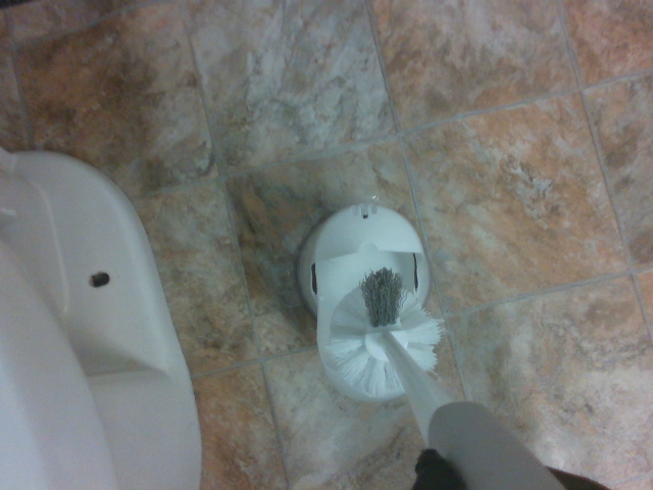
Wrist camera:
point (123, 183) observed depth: 26.8 inches
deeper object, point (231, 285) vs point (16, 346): Point (231, 285)
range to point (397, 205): 26.3 inches
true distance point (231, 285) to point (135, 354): 4.7 inches
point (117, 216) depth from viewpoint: 25.9 inches
